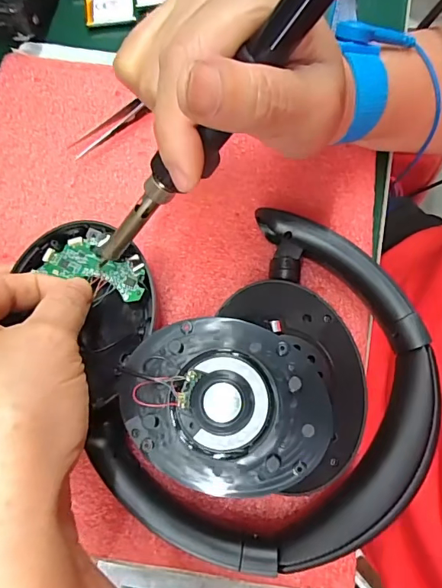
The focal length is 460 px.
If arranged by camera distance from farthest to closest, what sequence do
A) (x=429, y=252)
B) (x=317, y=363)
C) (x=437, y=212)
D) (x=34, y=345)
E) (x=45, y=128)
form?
1. (x=437, y=212)
2. (x=429, y=252)
3. (x=45, y=128)
4. (x=317, y=363)
5. (x=34, y=345)

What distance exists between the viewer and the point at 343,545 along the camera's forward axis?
7.41 inches

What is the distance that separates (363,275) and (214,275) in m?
0.075

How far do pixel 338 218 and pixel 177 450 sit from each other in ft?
0.484

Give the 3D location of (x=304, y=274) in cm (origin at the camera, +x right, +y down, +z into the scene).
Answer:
(4.5, -1.0, 24.4)

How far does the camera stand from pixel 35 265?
229 mm

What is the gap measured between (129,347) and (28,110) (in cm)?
15.4

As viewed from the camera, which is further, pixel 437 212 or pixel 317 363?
pixel 437 212

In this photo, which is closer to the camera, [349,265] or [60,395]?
[60,395]

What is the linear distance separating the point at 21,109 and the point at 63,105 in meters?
0.024

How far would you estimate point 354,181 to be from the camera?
0.837 feet

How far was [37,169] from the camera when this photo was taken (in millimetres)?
260

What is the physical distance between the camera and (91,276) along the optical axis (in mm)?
228

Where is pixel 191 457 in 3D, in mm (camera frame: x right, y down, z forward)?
(-12, 66, 188)

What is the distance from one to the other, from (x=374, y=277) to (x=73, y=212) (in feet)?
0.533

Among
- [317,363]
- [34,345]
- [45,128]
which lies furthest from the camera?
[45,128]

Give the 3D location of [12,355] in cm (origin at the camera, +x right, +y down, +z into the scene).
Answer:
(-6.9, 2.0, 15.2)

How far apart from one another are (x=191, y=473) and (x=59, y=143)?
7.61 inches

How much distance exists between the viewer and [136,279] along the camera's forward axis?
226 mm

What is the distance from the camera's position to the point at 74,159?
0.850 feet

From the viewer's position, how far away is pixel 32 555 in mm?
126

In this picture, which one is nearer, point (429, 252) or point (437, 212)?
point (429, 252)

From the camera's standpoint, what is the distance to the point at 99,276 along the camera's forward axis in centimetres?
22.8
